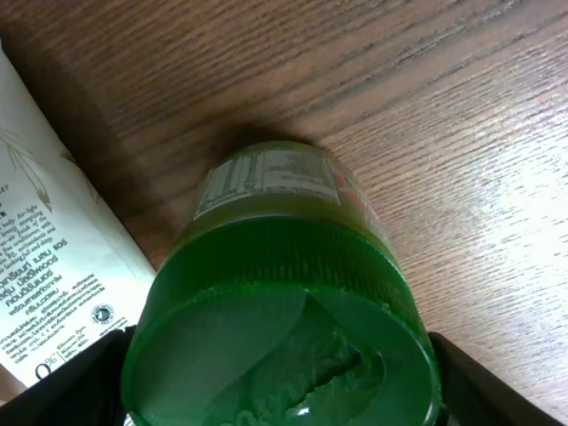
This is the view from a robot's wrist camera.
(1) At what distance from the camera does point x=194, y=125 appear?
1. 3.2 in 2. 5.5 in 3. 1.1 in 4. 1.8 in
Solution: 2.
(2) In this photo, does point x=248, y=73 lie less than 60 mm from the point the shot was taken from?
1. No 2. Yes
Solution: 1.
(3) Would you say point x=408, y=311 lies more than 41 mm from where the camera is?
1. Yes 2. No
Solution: 1.
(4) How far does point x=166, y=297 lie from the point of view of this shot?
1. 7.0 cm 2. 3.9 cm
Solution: 1.
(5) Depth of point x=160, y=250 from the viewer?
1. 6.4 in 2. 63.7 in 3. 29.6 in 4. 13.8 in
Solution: 1.
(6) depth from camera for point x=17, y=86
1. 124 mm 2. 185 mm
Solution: 1.
